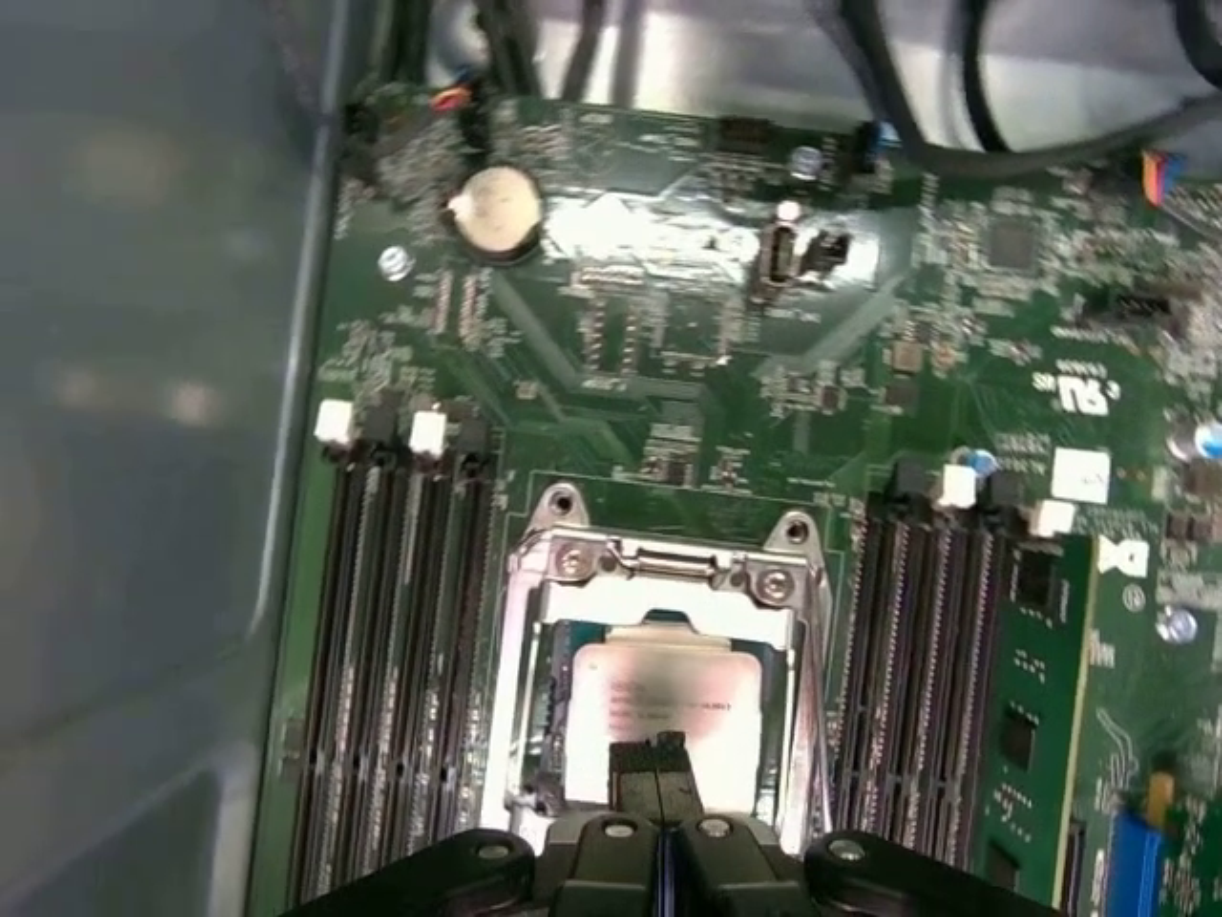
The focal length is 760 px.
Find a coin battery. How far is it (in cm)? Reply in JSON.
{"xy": [501, 205], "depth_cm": 17.5}
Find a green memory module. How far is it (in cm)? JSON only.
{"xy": [1030, 707], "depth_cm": 15.9}
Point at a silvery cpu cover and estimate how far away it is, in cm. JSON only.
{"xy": [659, 568], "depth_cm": 17.4}
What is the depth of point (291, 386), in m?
0.174
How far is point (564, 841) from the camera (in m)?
0.110
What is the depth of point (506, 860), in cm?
10.2
